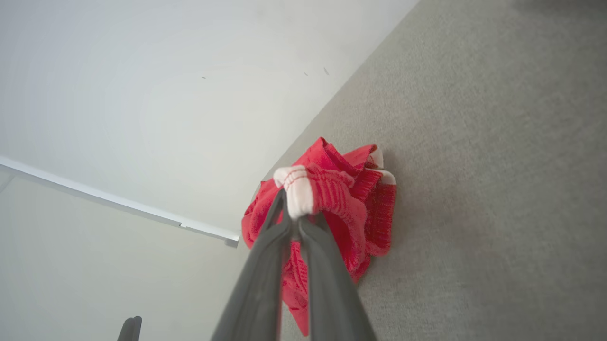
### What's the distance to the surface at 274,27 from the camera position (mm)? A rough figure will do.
Around 466 millimetres.

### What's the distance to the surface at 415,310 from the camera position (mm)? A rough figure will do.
Around 163 millimetres.

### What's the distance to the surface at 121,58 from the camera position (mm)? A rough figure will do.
Around 527 millimetres.

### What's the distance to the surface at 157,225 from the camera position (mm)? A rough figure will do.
Around 929 millimetres.

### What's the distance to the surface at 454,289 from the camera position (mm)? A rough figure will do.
Around 143 millimetres.

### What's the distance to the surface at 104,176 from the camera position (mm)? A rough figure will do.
Around 844 millimetres.

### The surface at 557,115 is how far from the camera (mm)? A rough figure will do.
Approximately 118 millimetres.

